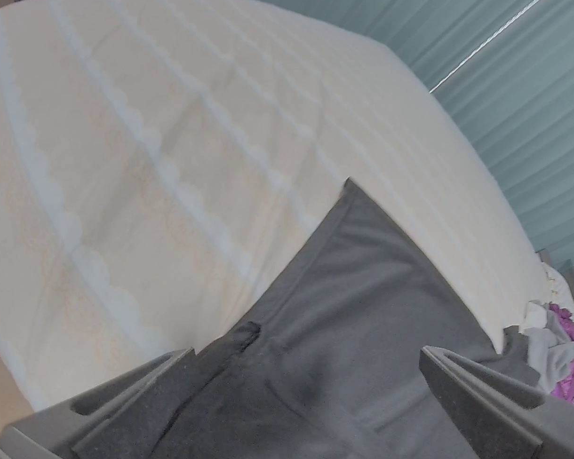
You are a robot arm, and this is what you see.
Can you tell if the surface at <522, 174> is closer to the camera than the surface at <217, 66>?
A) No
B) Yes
A
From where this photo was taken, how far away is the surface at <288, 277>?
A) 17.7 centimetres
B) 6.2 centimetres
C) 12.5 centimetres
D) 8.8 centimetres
A
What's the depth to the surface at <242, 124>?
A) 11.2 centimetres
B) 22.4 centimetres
B
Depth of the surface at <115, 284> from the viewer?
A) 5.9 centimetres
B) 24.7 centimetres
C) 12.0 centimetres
C
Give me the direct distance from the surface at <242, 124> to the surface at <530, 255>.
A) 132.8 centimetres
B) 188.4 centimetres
A
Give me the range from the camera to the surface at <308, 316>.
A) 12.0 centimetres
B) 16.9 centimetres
B
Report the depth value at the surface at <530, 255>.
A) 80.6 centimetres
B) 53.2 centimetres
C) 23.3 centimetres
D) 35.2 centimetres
A
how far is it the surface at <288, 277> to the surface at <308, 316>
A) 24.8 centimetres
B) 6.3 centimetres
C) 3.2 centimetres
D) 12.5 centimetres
C
